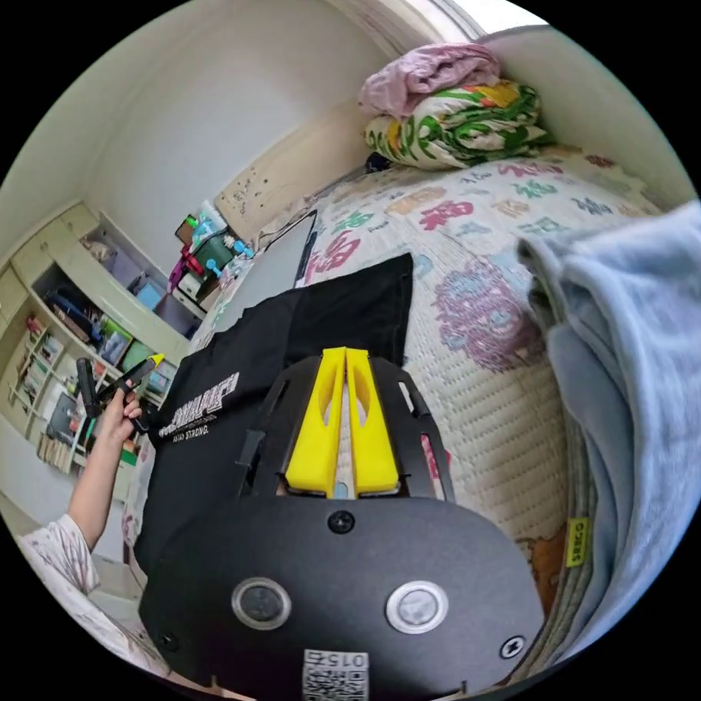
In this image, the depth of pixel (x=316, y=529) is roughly 4.3 cm.
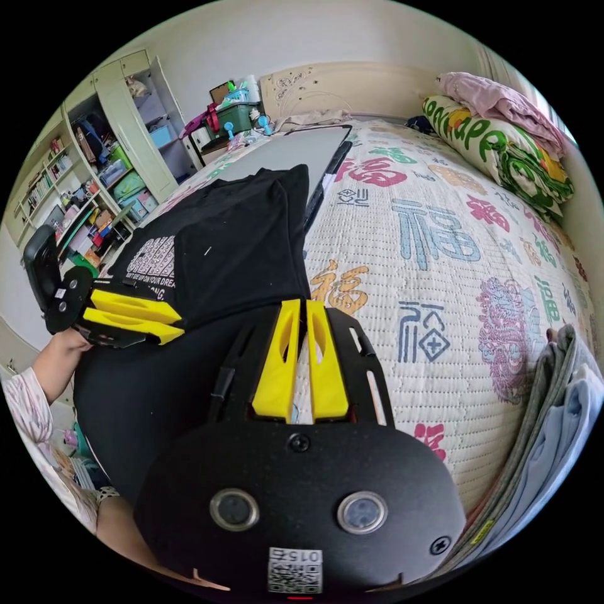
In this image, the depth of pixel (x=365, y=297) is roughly 28.8 cm.
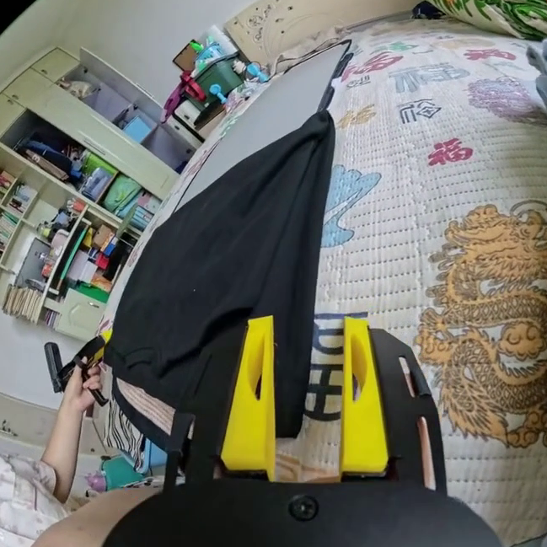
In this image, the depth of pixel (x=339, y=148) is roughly 57.6 cm.
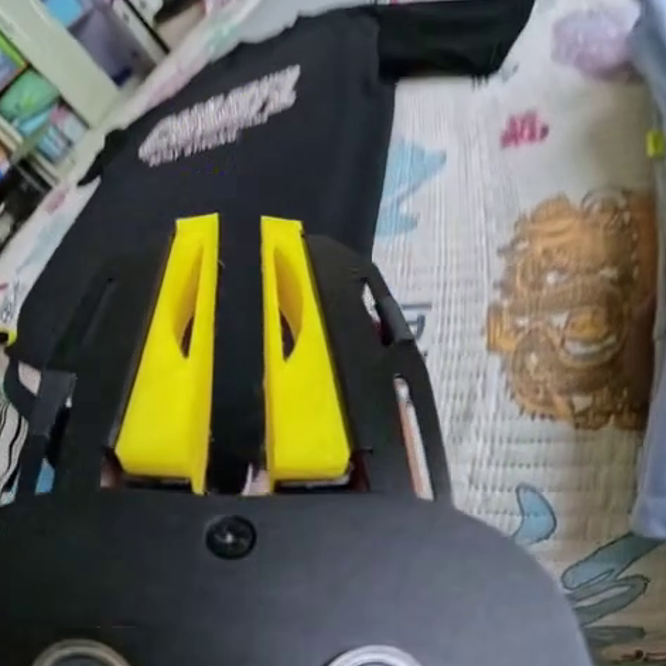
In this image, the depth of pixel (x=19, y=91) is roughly 285.7 cm.
